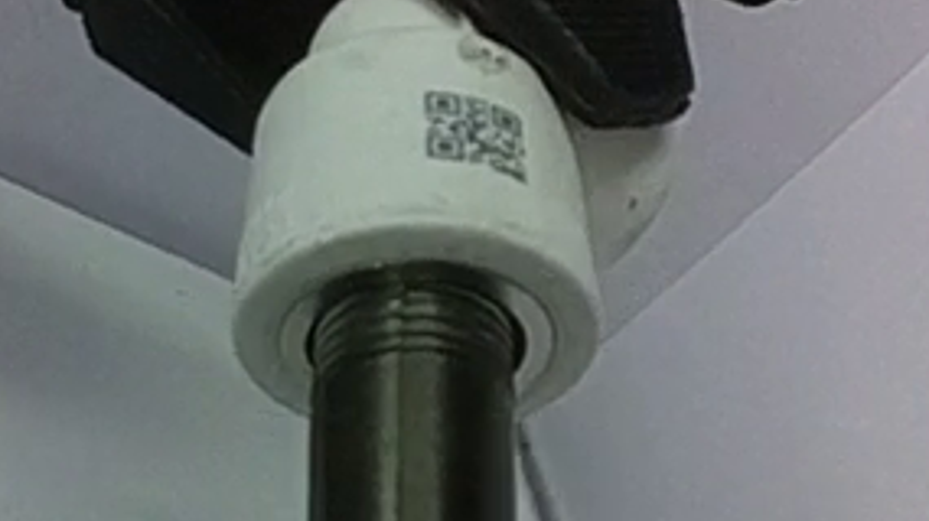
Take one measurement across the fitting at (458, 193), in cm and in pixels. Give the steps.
True size ≈ 3.4 cm
Edges: (247, 202), (585, 188)
Apparent size = √((585 - 247)² + (202 - 188)²) = 338 px
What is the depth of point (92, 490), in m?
0.503
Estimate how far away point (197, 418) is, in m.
0.586
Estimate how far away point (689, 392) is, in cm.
76.1
